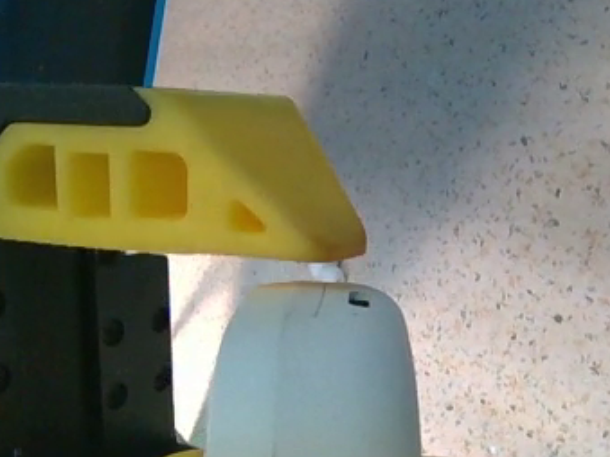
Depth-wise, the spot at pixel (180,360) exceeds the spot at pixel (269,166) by 481 millimetres.
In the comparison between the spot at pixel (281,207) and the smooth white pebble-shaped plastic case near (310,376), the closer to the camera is the smooth white pebble-shaped plastic case near (310,376).
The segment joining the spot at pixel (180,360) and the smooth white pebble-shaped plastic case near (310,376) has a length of 527 millimetres.
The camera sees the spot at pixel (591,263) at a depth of 255 millimetres.
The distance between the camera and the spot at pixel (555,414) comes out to 260 millimetres.
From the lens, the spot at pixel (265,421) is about 79 millimetres away.
